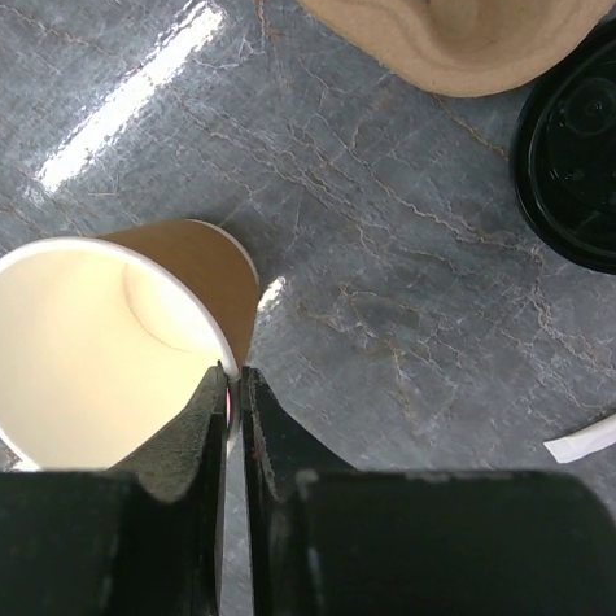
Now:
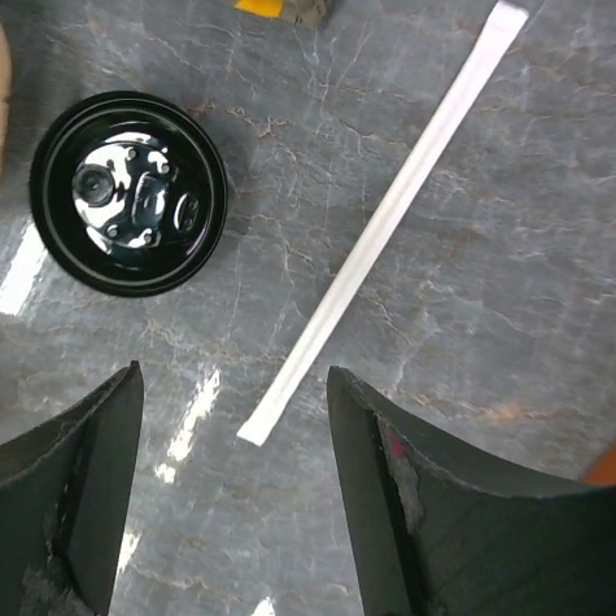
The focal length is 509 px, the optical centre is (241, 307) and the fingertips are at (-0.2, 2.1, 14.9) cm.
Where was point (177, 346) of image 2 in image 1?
[544, 328]
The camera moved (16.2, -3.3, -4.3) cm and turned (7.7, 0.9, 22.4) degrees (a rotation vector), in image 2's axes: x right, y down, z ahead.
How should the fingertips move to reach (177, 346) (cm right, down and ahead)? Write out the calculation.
Match in image 1: (544, 328)
Lens distortion: small
Without the rotation = (544, 328) rotated by (-7.7, -0.9, -22.4) degrees = (532, 280)
Disparity in x = 532 - 177 = 355 px
Pixels from centre = 532 - 241 = 291 px
Depth = (focal length · move right - pixels from centre · move ahead) / disparity = (509 · 16.2 - 291 · (-4.3)) / 355 = (8245.8 - (-1251.3)) / 355 = 9497.1 / 355 = 26.8 cm
Right of the camera = (x - centre x) · depth / focal length = (177 - 241) · 26.8 / 509 = -3.4 cm
Down from the camera = (y - centre y) · depth / focal length = (346 - 307) · 26.8 / 509 = 2.1 cm
Offset = (right, down, depth) - fingertips = (-3.4, 2.1, 26.8) - (-0.2, 2.1, 14.9) = (-3.2, 0.0, 11.9) cm
Would the fingertips close on that exact spot? no
